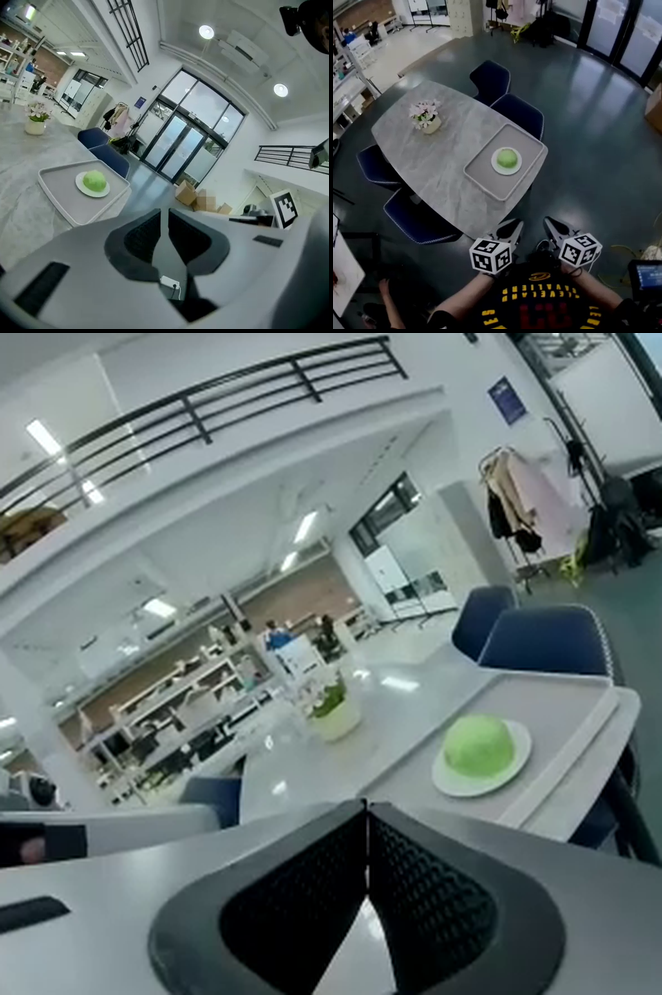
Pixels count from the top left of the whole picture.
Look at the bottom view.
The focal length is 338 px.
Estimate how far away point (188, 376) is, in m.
2.886
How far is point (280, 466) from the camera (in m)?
2.953
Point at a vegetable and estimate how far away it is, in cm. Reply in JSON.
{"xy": [482, 745], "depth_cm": 43.1}
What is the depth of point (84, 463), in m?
2.502
